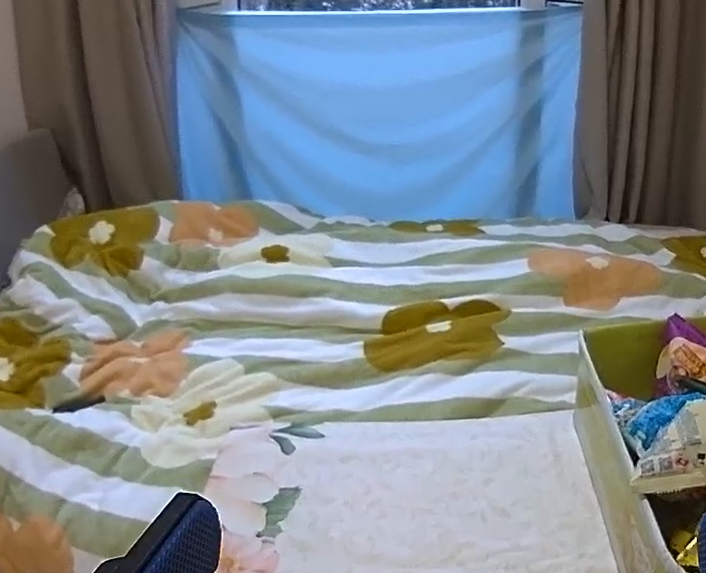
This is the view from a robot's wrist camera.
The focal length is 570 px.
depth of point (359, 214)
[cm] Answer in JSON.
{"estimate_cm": 184.4}
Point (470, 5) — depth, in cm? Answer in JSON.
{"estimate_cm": 156.1}
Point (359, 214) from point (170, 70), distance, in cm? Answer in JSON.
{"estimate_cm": 78.1}
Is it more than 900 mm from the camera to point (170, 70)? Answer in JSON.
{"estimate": true}
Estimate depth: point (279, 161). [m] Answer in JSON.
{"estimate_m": 1.826}
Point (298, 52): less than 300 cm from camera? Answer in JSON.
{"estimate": true}
